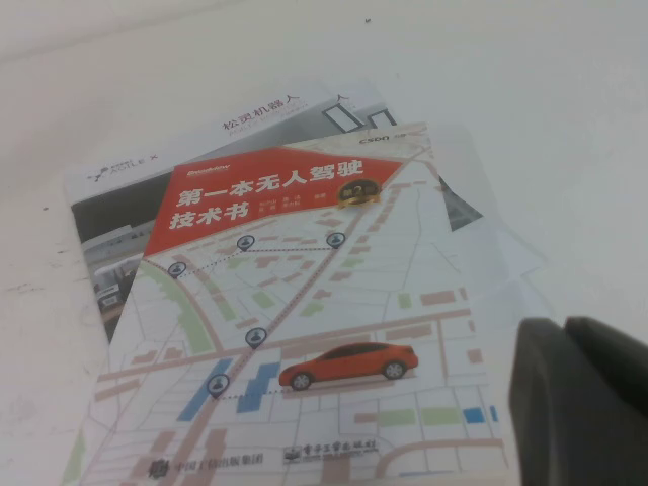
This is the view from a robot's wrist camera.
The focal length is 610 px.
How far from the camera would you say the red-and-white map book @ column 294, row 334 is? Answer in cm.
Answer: 28.3cm
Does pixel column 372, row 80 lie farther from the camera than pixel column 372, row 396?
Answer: yes
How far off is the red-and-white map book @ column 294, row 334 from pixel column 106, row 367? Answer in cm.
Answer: 9.3cm
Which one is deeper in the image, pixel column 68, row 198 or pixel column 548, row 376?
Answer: pixel column 68, row 198
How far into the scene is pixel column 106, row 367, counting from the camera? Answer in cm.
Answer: 29.6cm
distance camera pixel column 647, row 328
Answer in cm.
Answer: 26.7cm
